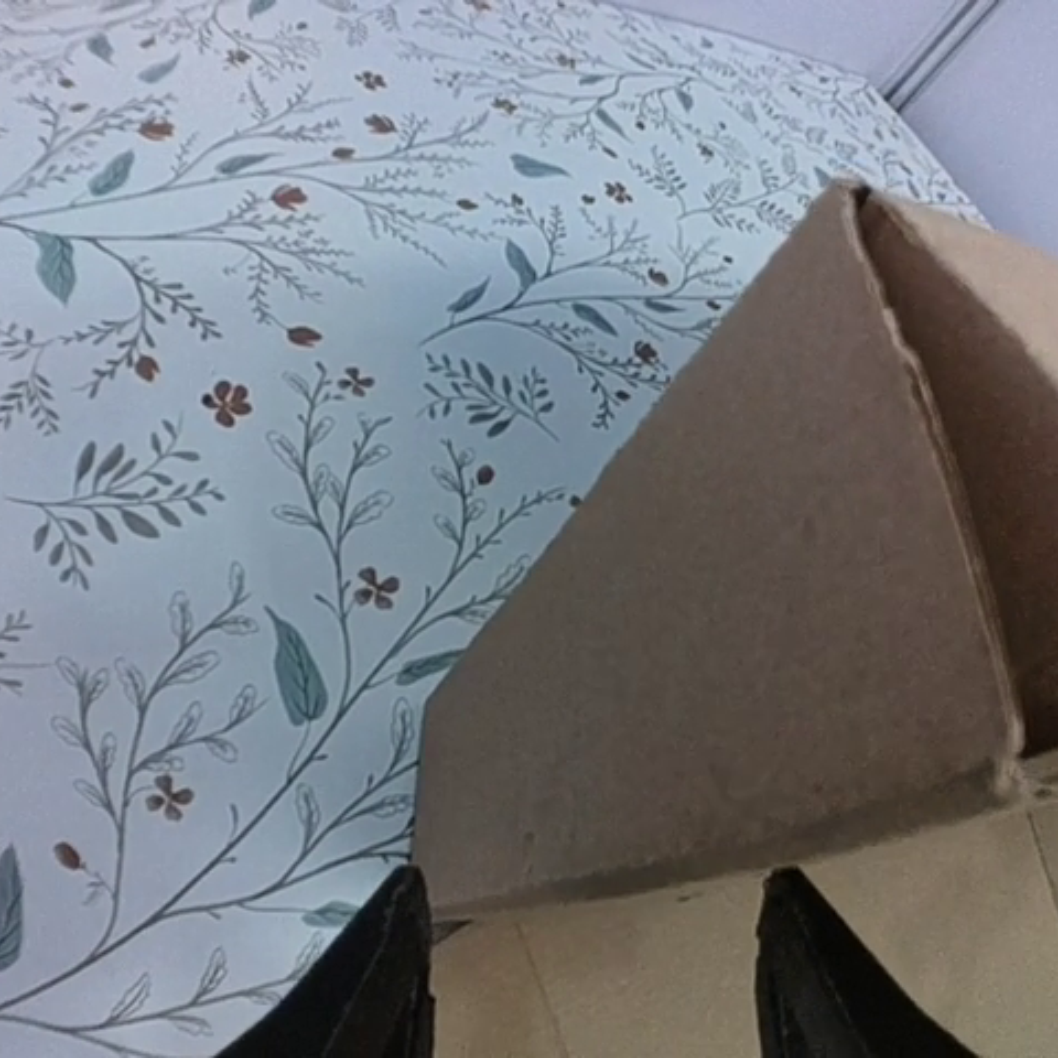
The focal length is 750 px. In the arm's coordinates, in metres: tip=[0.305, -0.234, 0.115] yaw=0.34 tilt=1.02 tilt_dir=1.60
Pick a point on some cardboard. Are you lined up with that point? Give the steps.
Cardboard: at (951, 494)
Where the gripper would land if it went straight down: (597, 908)
Offset right in the image ≈ 0.004 m
Offset up in the image ≈ 0.032 m
Image right, in the arm's axes = (cos(yaw), sin(yaw)) = (cos(0.34), sin(0.34)) = (0.943, 0.333)
Image up, in the arm's axes = (-sin(yaw), cos(yaw)) = (-0.333, 0.943)
Move = offset right · image right + offset up · image up = 0.004 · (0.943, 0.333) + 0.032 · (-0.333, 0.943) = (-0.007, 0.032) m
New position = tip + move = (0.305, -0.234) + (-0.007, 0.032) = (0.298, -0.202) m
Distance to move = √((-0.007)² + 0.032²) = 0.033 m
Lined up (within 0.02 m)? 0.033 ≥ 0.02, so no
